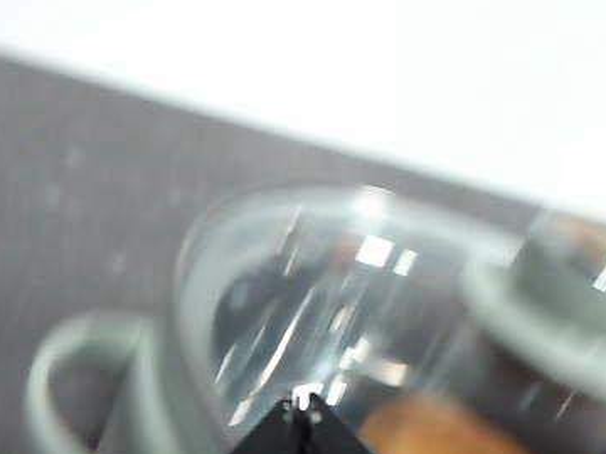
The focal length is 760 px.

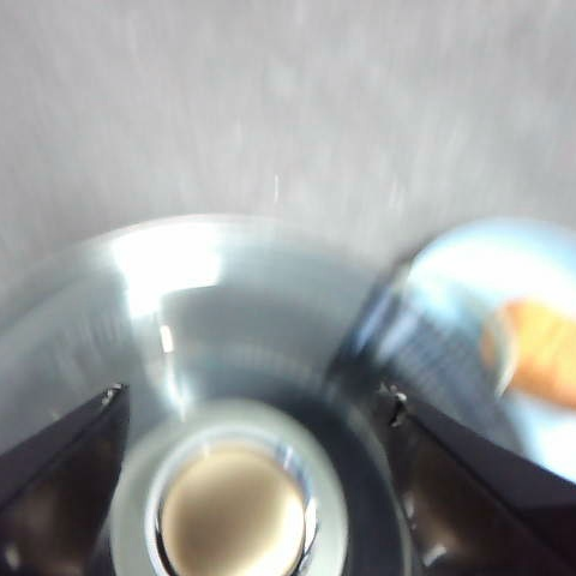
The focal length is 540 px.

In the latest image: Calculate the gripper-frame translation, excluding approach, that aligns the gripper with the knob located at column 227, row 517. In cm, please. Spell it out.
Left by one centimetre, down by three centimetres
